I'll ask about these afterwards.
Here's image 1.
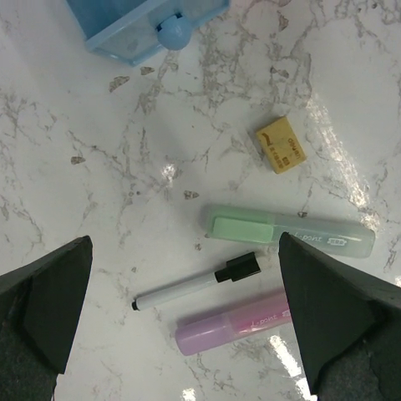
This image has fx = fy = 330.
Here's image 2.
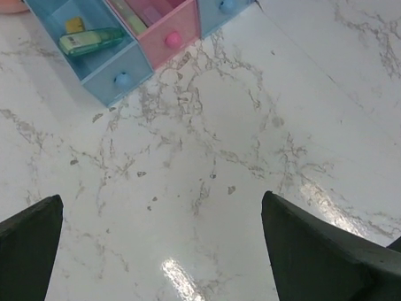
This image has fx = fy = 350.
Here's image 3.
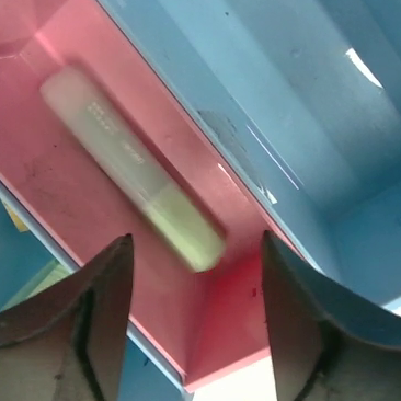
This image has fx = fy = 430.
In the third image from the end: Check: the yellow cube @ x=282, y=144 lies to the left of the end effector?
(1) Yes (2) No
2
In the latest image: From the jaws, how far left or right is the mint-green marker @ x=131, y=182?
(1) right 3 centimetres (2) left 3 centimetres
2
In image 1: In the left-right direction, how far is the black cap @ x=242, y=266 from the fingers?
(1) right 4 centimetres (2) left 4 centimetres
1
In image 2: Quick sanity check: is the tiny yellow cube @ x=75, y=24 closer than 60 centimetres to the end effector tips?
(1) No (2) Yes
2
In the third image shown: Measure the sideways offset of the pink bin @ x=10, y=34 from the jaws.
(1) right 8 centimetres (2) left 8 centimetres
2
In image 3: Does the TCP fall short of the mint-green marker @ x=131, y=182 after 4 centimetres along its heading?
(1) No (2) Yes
2
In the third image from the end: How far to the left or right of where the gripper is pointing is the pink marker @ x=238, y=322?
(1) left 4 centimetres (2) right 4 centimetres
2
